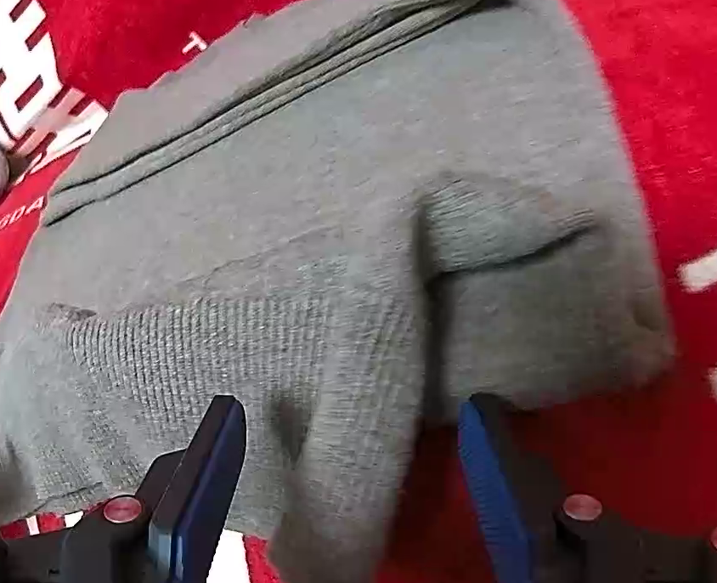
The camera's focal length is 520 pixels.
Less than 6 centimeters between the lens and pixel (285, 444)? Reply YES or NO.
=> NO
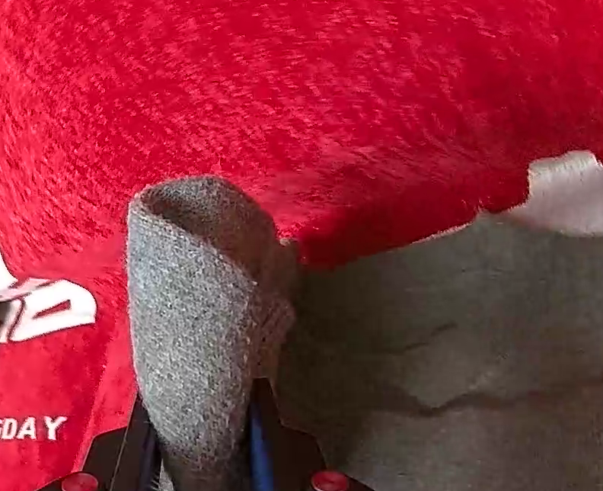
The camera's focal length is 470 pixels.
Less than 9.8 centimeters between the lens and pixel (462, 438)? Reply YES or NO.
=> NO
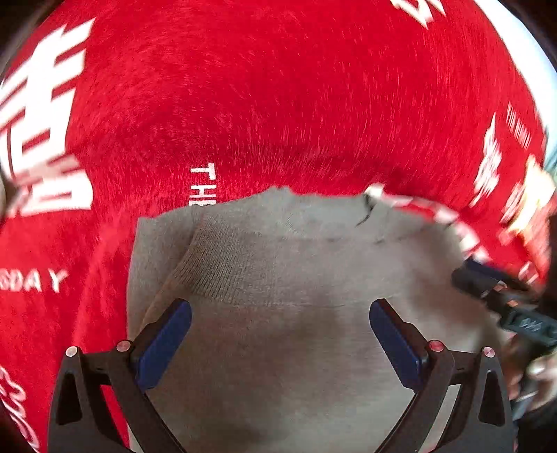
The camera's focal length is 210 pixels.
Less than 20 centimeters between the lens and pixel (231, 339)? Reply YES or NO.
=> YES
